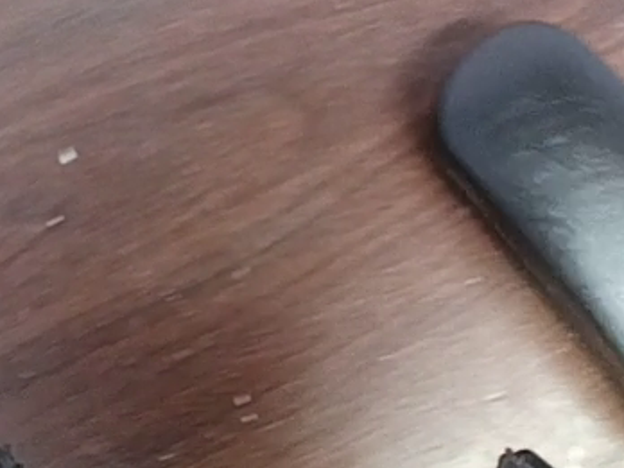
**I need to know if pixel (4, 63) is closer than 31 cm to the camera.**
yes

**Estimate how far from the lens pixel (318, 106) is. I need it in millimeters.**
193 mm

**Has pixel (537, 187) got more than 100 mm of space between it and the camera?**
yes

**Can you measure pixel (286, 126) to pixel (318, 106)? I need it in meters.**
0.013 m

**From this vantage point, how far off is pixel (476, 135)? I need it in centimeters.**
16.8 cm

